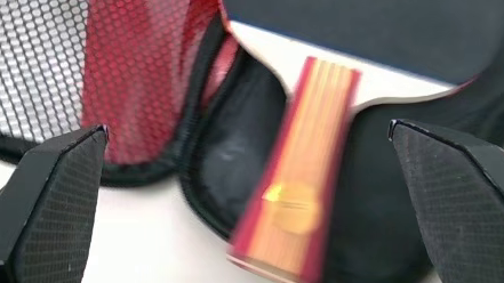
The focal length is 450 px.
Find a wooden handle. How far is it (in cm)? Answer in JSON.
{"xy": [294, 169], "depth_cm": 17.1}
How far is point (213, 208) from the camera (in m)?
0.19
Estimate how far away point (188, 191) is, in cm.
19.3
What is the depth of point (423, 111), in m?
0.19
